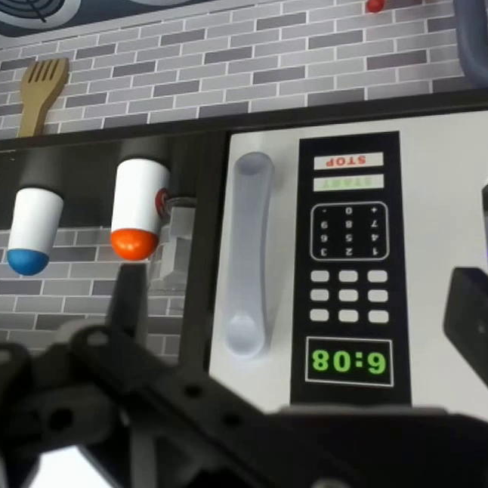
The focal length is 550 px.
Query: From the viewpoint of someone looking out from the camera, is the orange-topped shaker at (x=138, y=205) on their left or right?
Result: left
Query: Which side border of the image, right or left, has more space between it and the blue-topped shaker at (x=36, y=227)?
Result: right
